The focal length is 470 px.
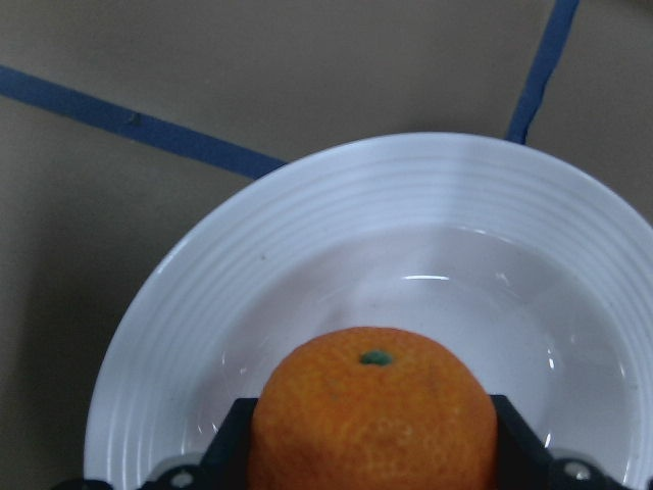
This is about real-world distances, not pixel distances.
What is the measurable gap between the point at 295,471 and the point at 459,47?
0.154m

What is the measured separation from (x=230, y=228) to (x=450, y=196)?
2.78 inches

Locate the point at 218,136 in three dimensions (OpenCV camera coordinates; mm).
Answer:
(-40, -39, 169)

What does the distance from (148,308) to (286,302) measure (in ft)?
0.145

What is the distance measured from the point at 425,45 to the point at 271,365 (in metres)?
0.130

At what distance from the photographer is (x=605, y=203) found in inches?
6.16

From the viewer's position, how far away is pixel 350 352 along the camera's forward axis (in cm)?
14.2

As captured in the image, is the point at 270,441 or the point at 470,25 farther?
the point at 470,25

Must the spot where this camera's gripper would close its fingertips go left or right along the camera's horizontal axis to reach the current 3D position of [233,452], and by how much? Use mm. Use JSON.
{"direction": "left", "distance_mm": 37}

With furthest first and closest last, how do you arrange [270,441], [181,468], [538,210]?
[538,210]
[270,441]
[181,468]

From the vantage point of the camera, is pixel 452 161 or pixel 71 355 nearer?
pixel 452 161

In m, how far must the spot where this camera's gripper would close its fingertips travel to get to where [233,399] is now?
0.046

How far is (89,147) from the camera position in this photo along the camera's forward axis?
0.164 meters

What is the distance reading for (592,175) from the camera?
0.188 metres

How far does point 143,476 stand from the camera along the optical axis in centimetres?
14.9

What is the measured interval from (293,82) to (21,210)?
0.346 ft

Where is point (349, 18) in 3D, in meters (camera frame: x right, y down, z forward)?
(0.007, -0.081, 0.169)

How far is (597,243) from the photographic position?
0.524ft

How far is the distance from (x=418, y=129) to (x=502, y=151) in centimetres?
3.7

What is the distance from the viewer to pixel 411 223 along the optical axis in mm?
156

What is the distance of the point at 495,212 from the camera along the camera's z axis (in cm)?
15.6

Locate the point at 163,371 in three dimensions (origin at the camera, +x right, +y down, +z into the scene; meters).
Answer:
(-0.052, 0.039, 0.146)

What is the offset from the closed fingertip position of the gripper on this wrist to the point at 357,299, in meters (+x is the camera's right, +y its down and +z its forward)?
(-0.002, -0.038, 0.013)

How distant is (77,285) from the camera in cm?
17.0

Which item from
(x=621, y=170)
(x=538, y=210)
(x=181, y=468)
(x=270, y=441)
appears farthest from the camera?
(x=621, y=170)

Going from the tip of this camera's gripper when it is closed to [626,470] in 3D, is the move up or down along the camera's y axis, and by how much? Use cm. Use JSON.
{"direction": "down", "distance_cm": 2.7}

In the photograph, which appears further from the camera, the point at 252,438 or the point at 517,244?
the point at 517,244
